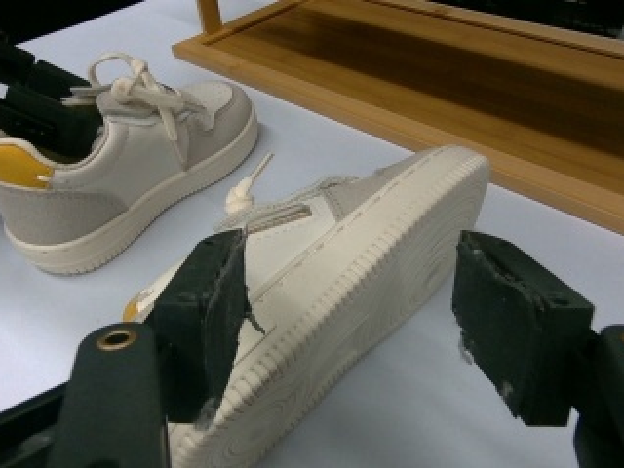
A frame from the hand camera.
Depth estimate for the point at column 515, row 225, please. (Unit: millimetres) ~230 millimetres
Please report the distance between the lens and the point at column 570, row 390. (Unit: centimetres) ~7.1 centimetres
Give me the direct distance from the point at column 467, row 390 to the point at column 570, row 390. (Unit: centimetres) ~10.7 centimetres
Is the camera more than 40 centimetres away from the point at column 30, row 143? no
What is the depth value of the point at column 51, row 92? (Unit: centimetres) ~23.6 centimetres
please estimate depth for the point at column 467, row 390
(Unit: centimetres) ~16.9 centimetres
